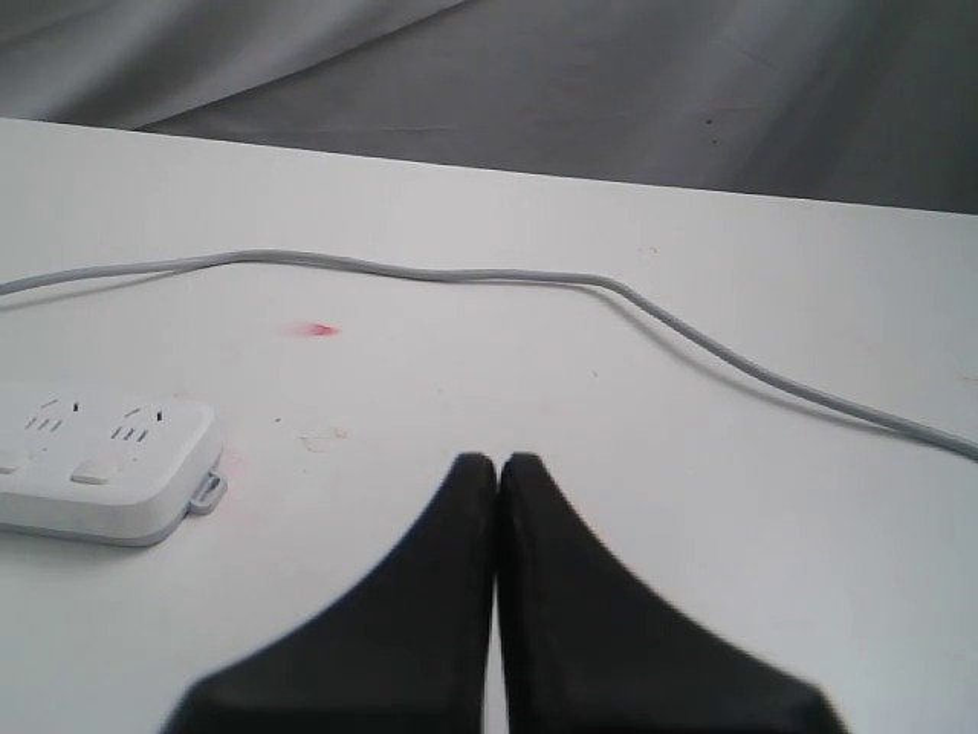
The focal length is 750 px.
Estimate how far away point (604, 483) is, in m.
0.374
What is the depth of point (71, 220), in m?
0.599
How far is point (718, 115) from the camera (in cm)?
118.2
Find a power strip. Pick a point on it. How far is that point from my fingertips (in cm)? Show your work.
Where the fingertips would meet: pixel (497, 549), depth ≈ 12.0 cm
Power strip: pixel (100, 465), depth ≈ 33.2 cm
Ahead = object depth - fingertip depth = 33.2 - 12.0 = 21.2 cm
Right of the fingertips ≈ -17.0 cm
Down from the fingertips ≈ 2.2 cm
Straight-line distance = sqrt(ahead^2 + right^2 + down^2) = sqrt(21.2^2 + (-17.0)^2 + 2.2^2) = 27.3 cm
